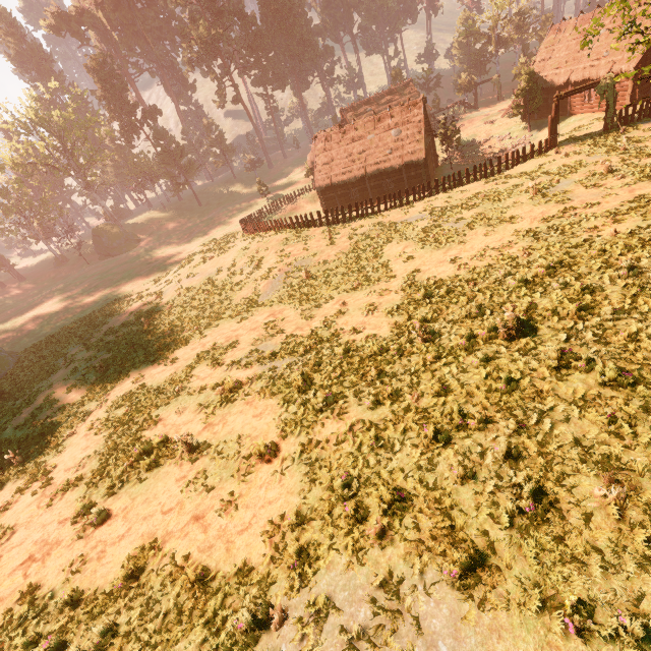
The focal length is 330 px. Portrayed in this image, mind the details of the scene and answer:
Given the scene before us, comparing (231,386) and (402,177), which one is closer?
(231,386)

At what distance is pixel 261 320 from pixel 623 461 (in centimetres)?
1637

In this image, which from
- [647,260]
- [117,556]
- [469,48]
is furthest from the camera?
[469,48]

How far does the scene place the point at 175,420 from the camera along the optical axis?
13156 mm

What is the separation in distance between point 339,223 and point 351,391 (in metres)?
19.6

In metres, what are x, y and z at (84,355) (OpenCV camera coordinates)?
(-17.18, 2.14, 23.25)

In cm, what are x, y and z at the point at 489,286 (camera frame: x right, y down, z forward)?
(650, -155, 1288)

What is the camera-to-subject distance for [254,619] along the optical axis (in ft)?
19.5

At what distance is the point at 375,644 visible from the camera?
464 centimetres

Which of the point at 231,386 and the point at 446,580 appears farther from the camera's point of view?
the point at 231,386

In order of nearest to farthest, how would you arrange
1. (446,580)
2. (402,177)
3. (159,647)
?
(446,580) → (159,647) → (402,177)

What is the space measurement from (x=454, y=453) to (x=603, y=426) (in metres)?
2.64

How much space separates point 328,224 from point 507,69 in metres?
76.0

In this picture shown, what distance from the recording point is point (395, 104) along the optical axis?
5044 centimetres

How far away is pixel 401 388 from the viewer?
30.9ft

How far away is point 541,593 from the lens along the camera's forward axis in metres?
4.28

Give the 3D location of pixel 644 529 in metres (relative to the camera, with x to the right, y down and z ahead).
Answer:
(4.25, 2.72, 4.34)

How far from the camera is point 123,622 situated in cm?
699

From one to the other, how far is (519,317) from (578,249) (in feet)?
19.7

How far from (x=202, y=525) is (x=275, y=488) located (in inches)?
82.4

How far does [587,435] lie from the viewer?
5.82 meters

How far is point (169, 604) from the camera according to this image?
6910mm

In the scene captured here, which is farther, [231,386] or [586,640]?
[231,386]
